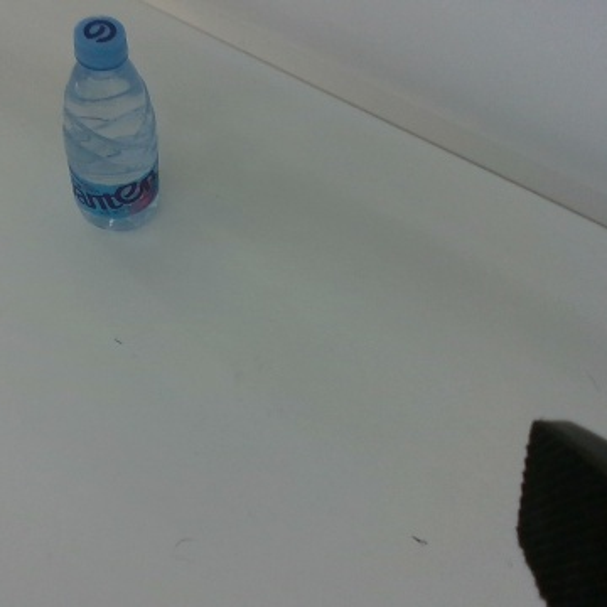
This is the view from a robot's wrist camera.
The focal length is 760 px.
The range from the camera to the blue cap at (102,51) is 47 centimeters.
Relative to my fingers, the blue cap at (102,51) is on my left.
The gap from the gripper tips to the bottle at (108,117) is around 42 centimeters.
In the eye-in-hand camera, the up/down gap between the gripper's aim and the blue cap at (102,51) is 6 centimeters up.
